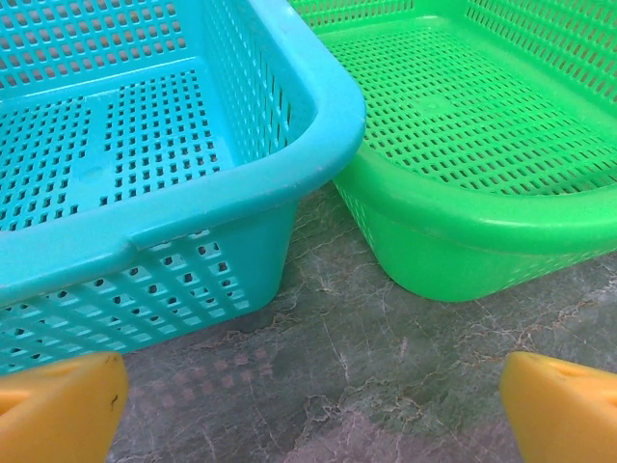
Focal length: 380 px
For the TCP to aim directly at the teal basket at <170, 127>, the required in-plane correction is 108 mm to the left and 17 mm up.
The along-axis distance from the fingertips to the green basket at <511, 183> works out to 147 mm.
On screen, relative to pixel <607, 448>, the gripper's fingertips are higher.
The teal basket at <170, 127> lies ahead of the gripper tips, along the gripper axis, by 219 mm.
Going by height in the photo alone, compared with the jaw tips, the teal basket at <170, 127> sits higher.
